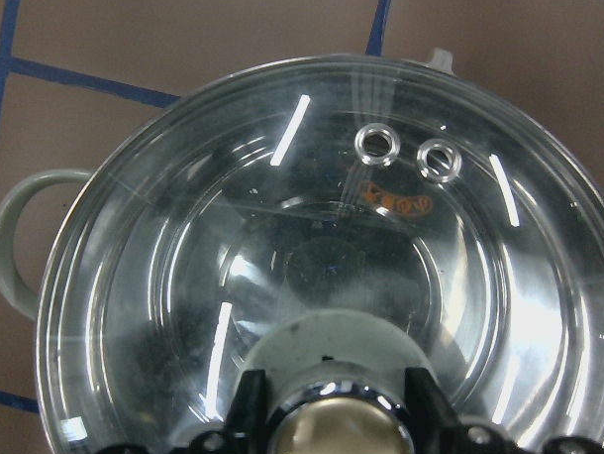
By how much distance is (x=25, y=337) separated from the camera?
332 mm

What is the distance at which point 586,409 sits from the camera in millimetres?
187

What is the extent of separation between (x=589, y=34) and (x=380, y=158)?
0.654 feet

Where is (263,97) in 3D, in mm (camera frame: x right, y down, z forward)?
(-16, -54, 192)

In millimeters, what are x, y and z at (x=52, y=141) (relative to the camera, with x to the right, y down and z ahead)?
(-172, -59, 317)

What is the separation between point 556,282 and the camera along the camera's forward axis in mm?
192

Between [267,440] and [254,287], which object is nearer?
[267,440]

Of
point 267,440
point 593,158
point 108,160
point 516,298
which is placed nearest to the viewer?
point 267,440

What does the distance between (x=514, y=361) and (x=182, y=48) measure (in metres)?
0.270

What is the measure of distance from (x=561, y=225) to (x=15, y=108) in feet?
1.113

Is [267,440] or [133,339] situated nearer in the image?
[267,440]

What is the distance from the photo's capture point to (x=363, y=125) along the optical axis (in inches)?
7.76

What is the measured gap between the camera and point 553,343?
19.5 centimetres

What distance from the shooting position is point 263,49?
305 mm

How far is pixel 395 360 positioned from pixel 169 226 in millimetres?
113

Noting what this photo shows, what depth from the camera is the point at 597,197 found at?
178mm

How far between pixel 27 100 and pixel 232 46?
0.481ft

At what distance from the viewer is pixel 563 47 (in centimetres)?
29.6

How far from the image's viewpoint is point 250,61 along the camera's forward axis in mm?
306

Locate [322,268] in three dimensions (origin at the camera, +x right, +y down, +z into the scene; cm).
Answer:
(1.0, 1.9, 21.7)

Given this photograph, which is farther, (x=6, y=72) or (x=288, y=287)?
(x=6, y=72)

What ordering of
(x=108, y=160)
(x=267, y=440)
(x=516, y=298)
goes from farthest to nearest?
(x=516, y=298) > (x=108, y=160) > (x=267, y=440)

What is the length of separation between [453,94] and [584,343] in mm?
115
